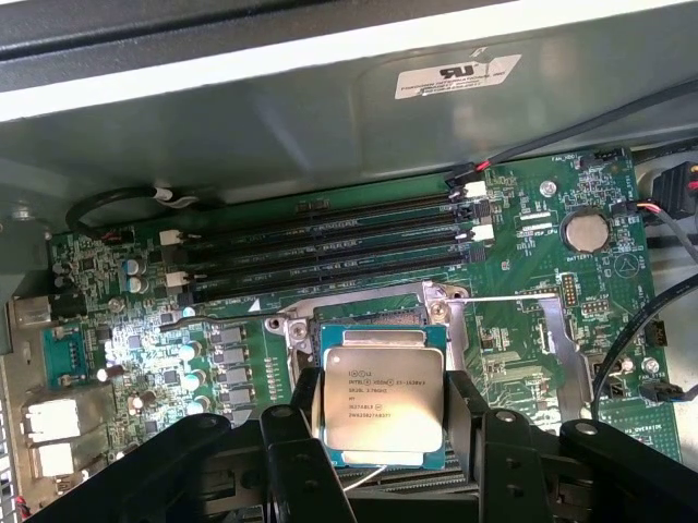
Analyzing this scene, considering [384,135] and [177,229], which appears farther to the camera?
[177,229]

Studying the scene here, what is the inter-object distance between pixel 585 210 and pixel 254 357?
0.180 m

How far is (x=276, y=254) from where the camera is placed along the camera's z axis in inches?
8.64

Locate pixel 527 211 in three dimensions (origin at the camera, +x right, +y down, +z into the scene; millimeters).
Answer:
(90, -27, 216)

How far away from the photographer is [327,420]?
0.140 m

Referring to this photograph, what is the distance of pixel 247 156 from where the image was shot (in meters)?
0.157

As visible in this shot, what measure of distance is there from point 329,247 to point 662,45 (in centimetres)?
14.9

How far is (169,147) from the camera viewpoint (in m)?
0.139

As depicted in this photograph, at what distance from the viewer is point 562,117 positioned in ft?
0.524

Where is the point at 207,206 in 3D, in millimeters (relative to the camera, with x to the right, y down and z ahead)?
(-73, -31, 223)

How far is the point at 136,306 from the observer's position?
0.225 meters

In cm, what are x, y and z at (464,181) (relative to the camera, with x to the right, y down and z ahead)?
(5.5, -4.1, 20.4)

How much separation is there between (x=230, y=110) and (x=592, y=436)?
119 millimetres

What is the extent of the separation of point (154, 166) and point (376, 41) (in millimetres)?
117

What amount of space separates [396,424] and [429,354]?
2.5cm

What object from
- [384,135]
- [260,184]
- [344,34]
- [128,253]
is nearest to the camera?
[344,34]

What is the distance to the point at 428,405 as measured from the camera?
139mm

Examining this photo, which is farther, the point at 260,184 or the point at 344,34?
the point at 260,184

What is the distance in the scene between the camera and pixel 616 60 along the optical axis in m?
0.115

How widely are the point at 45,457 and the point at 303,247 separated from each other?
154 mm

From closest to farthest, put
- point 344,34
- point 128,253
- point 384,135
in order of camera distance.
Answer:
point 344,34
point 384,135
point 128,253

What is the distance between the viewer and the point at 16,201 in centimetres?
16.0

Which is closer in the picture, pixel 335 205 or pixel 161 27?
pixel 161 27
